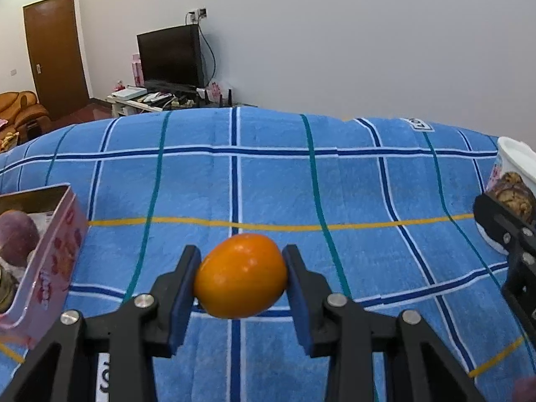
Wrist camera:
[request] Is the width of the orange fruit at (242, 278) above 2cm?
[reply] yes
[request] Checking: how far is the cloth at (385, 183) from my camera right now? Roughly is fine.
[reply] about 23cm
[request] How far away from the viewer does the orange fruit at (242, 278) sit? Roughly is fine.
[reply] about 9cm
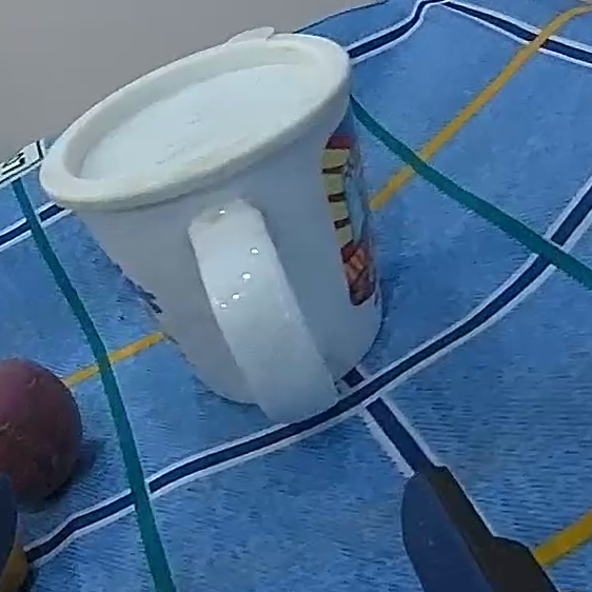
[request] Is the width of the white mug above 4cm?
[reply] yes
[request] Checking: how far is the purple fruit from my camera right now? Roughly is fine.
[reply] about 20cm
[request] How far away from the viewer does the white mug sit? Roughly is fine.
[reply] about 15cm
